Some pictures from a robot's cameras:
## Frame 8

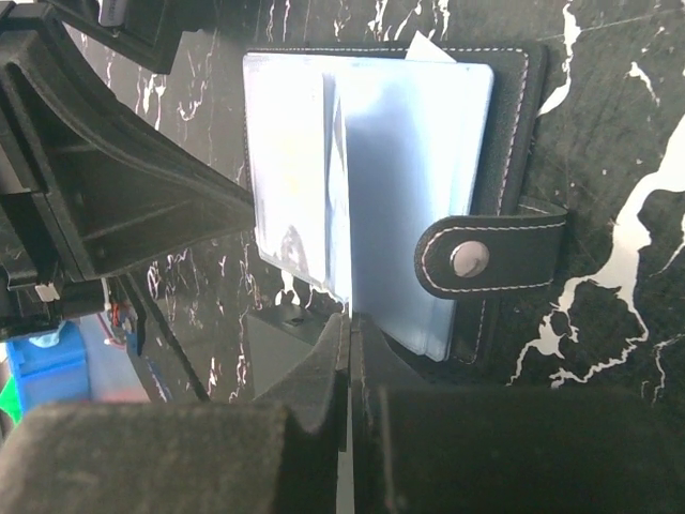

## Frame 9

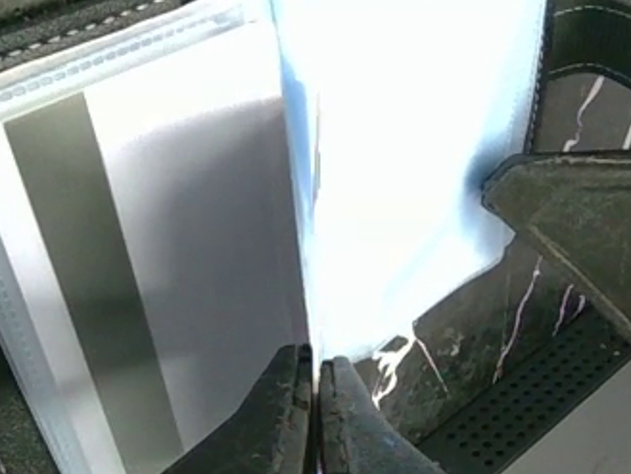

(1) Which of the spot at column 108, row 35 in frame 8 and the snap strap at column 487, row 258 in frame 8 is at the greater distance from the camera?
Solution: The spot at column 108, row 35 in frame 8
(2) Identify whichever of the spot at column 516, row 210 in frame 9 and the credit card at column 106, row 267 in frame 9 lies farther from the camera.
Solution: The spot at column 516, row 210 in frame 9
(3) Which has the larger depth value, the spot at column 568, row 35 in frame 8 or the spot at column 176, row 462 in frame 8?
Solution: The spot at column 568, row 35 in frame 8
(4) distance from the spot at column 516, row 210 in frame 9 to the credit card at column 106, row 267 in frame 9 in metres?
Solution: About 0.105 metres
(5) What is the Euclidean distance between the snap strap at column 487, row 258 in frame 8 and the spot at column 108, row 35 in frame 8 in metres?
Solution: About 0.231 metres
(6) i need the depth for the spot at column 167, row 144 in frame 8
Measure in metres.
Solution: About 0.214 metres
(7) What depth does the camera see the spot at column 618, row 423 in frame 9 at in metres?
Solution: About 0.287 metres
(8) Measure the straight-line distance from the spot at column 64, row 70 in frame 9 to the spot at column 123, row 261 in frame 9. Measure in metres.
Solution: About 0.034 metres
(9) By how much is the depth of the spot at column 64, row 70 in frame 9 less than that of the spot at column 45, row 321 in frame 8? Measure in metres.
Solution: 0.381 metres
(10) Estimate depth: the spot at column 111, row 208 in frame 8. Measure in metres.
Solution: About 0.198 metres
